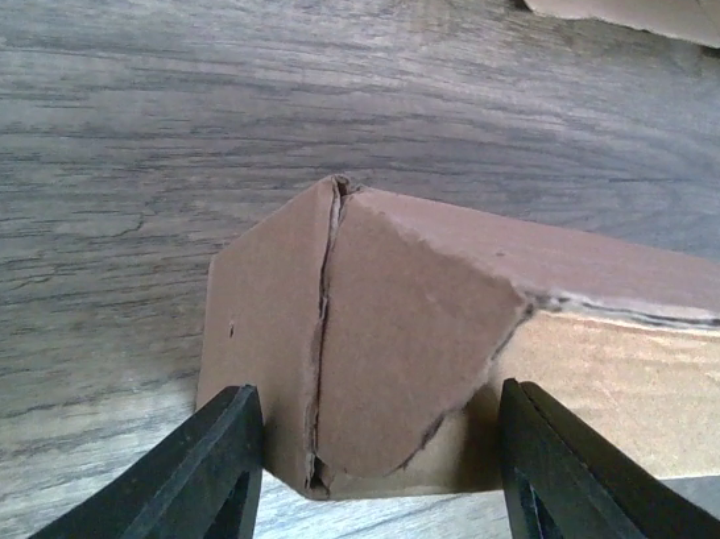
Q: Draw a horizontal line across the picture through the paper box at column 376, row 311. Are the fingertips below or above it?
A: Below
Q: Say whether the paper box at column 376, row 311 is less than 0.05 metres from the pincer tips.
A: Yes
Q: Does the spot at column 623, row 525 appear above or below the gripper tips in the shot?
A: Below
